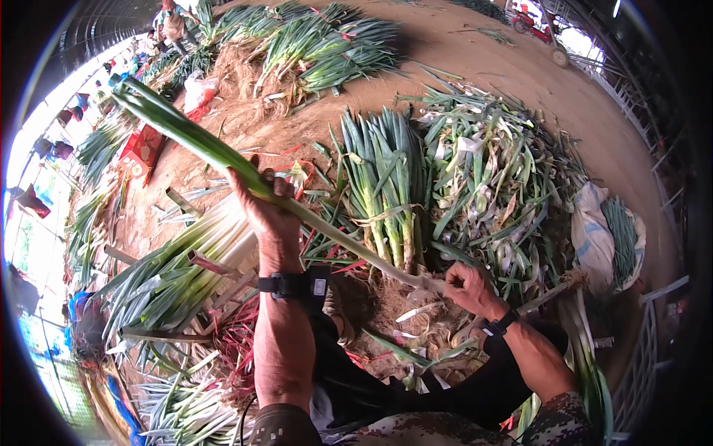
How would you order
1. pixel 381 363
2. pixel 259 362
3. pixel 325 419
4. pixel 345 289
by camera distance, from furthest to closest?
pixel 345 289
pixel 381 363
pixel 325 419
pixel 259 362

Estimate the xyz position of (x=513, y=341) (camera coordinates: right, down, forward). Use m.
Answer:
(0.278, 0.207, 0.283)

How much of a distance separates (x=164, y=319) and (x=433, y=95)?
1763mm

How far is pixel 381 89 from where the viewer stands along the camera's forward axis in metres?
1.322

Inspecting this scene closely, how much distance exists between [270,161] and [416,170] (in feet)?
2.381

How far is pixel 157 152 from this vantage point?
1.251 metres

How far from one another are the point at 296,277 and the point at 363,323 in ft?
1.905

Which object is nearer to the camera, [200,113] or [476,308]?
[476,308]

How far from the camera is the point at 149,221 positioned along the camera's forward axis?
1019 millimetres

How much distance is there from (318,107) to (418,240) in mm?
1011

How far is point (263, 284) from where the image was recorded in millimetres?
291

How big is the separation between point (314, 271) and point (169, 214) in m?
1.246

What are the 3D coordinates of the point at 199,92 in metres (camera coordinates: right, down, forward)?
(-1.283, -1.080, 1.353)

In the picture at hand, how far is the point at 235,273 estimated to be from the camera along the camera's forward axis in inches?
26.37

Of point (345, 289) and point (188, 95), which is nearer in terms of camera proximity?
point (345, 289)

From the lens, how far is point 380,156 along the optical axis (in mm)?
910

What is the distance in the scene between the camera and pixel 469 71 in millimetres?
1536

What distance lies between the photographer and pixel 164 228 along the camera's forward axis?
0.999m

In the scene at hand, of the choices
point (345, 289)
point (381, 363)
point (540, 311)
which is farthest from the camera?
point (345, 289)

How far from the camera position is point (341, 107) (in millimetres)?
1211

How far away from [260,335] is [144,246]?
1352 mm

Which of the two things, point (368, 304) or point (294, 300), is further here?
point (368, 304)

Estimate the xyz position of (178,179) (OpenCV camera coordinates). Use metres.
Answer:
(-1.120, -0.273, 1.129)
